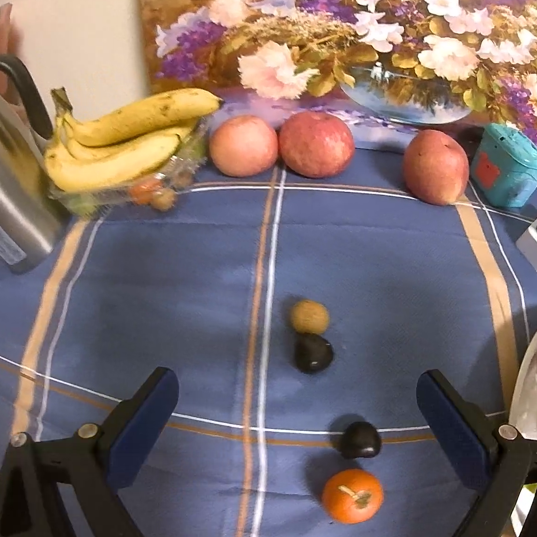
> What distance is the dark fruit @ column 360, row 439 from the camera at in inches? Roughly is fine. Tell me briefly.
Roughly 6 in from the viewpoint.
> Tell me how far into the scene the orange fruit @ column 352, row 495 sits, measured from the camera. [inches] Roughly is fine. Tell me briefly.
5 in from the camera.
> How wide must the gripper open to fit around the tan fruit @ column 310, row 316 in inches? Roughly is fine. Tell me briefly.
I'd put it at 1 in.
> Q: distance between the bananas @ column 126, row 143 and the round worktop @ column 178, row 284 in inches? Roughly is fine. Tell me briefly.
Just about 7 in.
